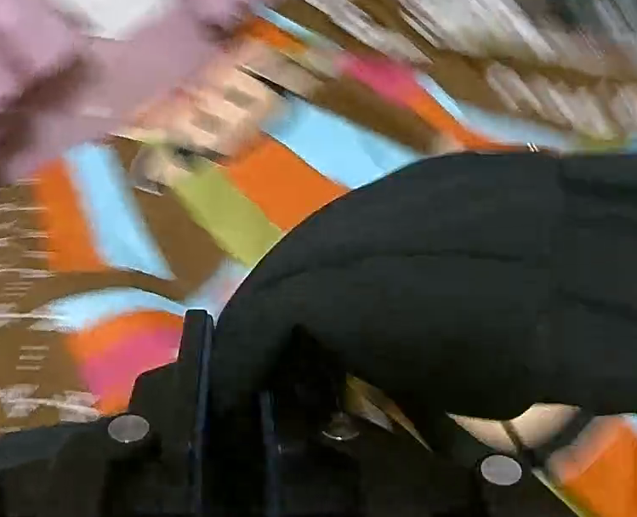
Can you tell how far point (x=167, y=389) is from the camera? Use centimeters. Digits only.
9.4
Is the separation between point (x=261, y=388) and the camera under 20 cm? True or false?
true
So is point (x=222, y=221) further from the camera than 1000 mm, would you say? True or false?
false
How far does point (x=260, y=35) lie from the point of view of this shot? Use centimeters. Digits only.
95.8
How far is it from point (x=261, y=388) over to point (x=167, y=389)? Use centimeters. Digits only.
1.9
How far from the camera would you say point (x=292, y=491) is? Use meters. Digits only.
0.077
